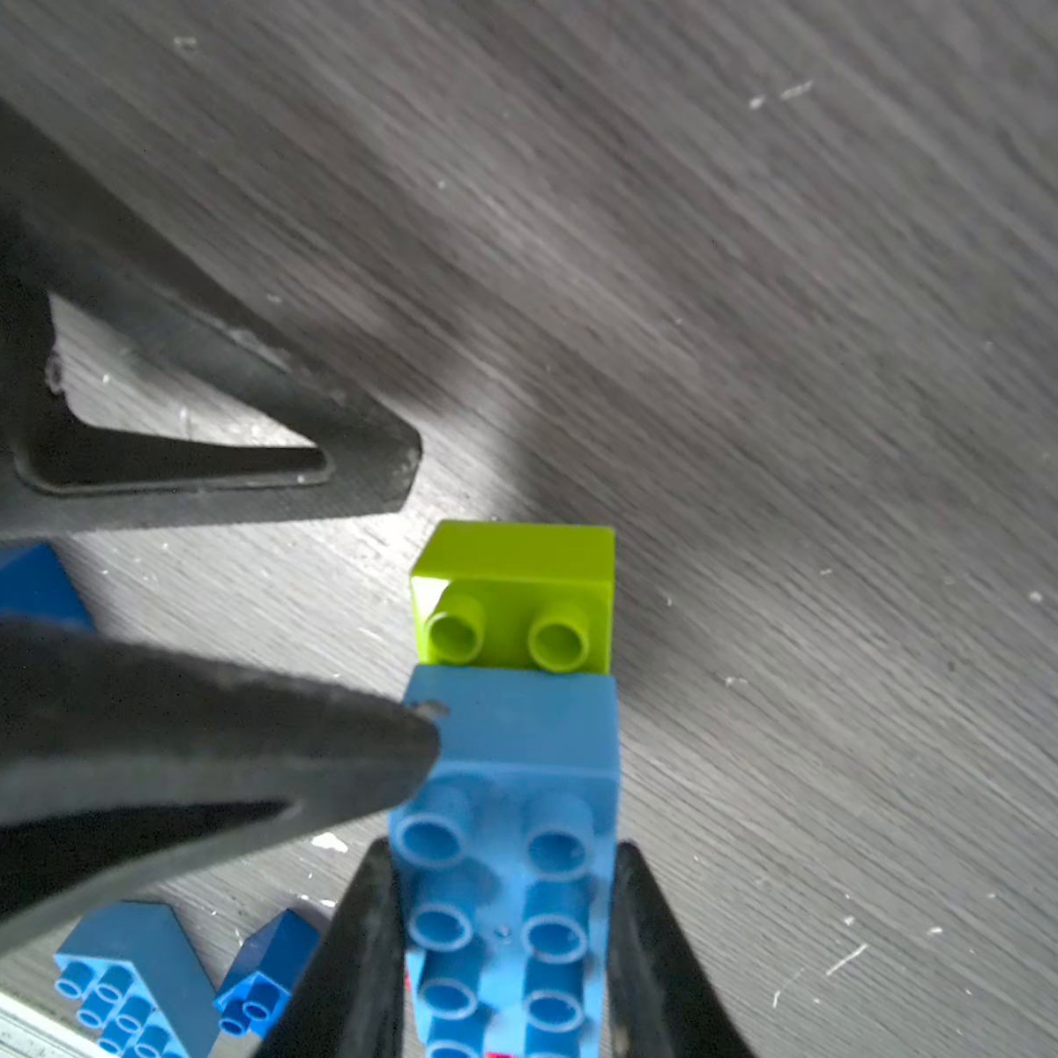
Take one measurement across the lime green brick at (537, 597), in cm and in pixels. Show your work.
True size ~ 2.9 cm
Edge pixels: (413, 591), (613, 601)
Size in pixels = sqrt((613 - 413)**2 + (601 - 591)**2) = 200 px
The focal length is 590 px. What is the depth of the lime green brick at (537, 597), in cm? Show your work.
Depth = focal length * true size / size in pixels = 590 * 2.9 / 200 = 8.6 cm
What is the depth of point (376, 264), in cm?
11.0
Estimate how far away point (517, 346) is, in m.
0.11
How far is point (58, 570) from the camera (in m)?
0.15
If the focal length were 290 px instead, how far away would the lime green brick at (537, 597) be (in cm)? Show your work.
Depth = focal length * true size / size in pixels = 290 * 2.9 / 200 = 4.2 cm
